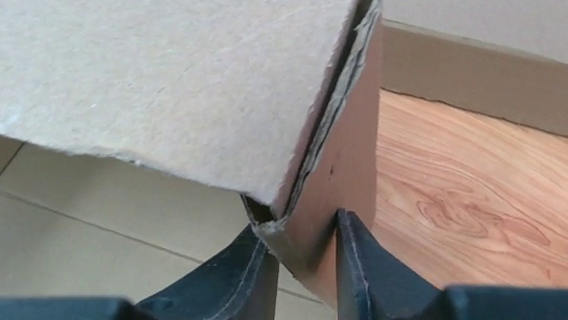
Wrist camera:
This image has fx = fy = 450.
<question>Is the right half of the image free of the part of the box @ (x=547, y=13)?</question>
<answer>No.</answer>
<question>If the camera pans steadily, which direction, left or right, makes the cardboard @ (x=178, y=62) drop out of view soonest?</question>
<answer>Right.</answer>
